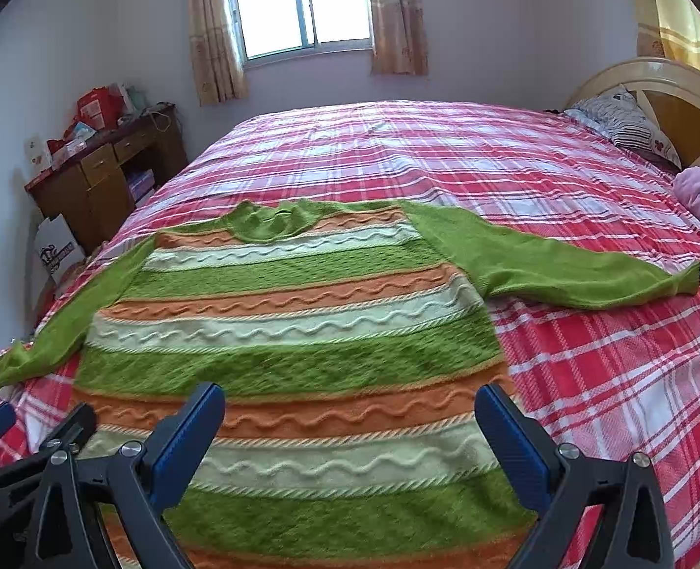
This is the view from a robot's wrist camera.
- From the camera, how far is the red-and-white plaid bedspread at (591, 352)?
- The camera is 188 mm from the red-and-white plaid bedspread at (591, 352).
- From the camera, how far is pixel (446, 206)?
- The camera is 362 mm from pixel (446, 206).
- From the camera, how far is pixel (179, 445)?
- The camera is 72 mm from pixel (179, 445).
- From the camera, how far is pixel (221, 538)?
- The camera is 124 mm from pixel (221, 538).
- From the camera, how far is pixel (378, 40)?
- The camera is 1478 mm from pixel (378, 40).
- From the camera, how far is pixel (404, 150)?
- The camera is 560 mm from pixel (404, 150).
